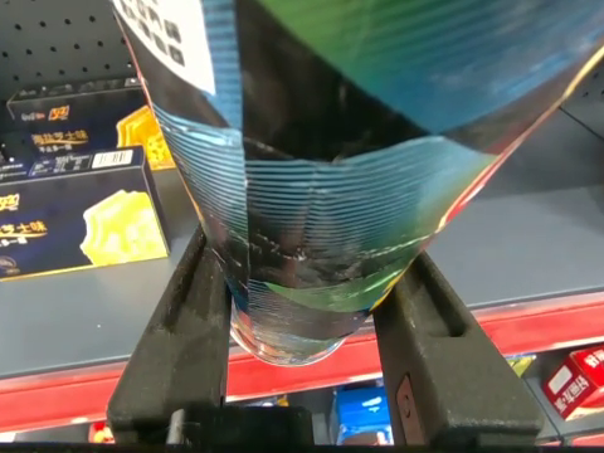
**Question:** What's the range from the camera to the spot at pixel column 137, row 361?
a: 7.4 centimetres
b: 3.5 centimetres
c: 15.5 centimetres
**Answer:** a

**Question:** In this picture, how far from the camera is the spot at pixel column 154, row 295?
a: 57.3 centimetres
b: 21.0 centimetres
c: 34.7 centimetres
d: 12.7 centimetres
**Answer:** c

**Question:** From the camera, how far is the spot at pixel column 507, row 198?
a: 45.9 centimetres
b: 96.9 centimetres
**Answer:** a

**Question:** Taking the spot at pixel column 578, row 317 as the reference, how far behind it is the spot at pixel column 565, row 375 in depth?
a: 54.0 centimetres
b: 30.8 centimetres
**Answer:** b

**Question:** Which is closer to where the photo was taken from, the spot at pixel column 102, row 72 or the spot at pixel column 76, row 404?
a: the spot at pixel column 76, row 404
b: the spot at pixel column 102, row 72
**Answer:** a

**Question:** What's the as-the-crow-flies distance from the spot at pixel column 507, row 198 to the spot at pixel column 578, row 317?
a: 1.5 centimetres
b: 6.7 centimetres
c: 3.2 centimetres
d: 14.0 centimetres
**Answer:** d

